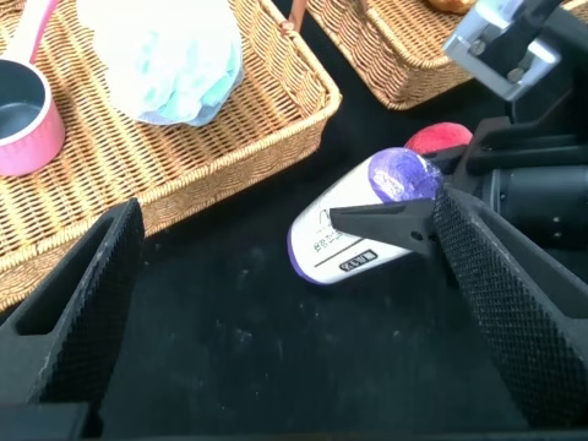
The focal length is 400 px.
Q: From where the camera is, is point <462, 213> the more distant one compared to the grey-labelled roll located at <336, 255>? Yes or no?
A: no
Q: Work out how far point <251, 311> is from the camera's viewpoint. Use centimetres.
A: approximately 32.7 centimetres
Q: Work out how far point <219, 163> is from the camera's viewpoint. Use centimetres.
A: approximately 30.0 centimetres
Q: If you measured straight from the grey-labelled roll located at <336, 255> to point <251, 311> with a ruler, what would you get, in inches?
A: approximately 3.7 inches
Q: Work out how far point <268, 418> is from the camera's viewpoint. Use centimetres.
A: approximately 29.9 centimetres
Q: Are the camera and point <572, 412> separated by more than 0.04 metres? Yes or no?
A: yes
